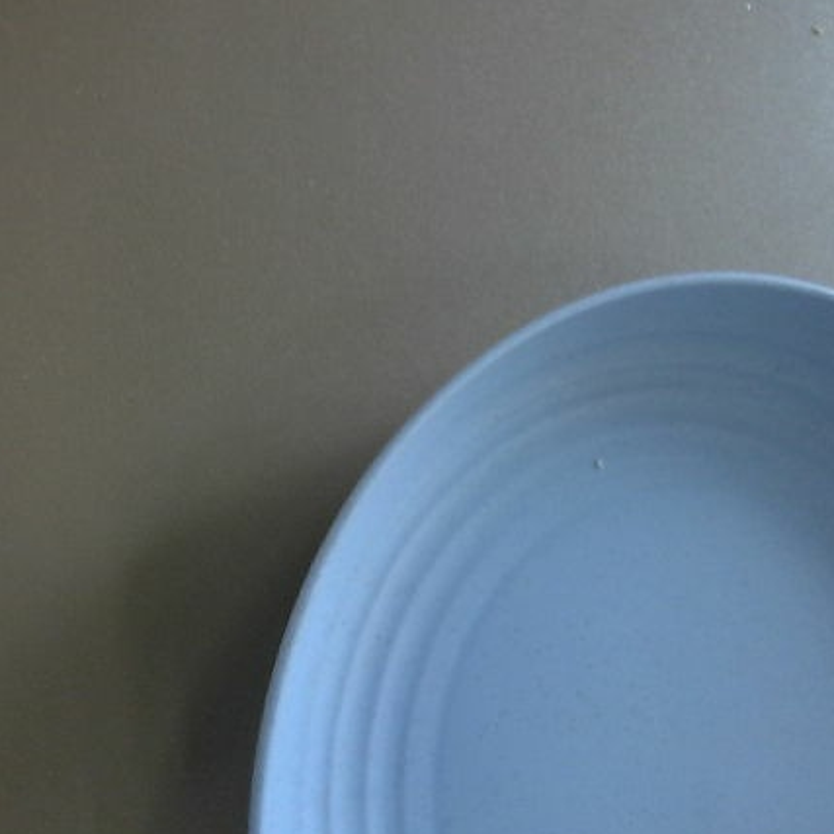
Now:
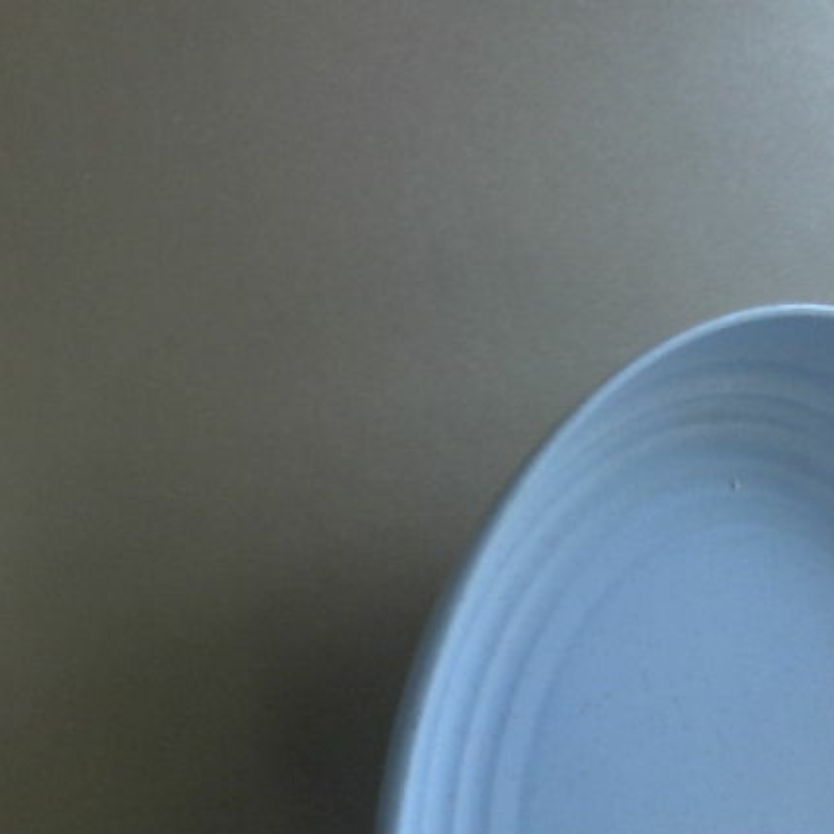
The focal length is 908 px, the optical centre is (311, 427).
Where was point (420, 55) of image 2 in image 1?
out of view
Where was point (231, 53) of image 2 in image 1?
out of view
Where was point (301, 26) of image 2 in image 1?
out of view
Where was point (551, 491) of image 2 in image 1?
moved
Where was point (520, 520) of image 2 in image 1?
moved
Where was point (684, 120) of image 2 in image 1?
out of view
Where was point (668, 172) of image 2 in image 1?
out of view
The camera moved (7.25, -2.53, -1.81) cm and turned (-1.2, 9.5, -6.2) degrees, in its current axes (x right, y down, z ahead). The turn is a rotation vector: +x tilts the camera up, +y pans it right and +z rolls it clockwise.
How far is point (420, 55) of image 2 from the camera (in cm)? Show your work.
In image 1: out of view, so can't triangulate
Estimated depth ≈ 28.4 cm
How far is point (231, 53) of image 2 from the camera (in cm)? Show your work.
In image 1: out of view, so can't triangulate
Estimated depth ≈ 25.6 cm
